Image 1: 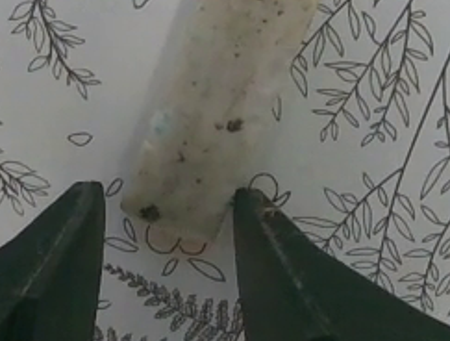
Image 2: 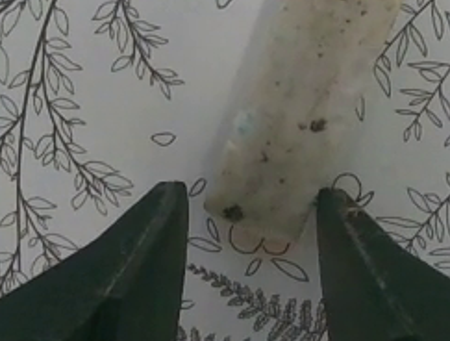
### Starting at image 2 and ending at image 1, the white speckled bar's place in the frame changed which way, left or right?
left

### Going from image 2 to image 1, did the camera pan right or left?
right

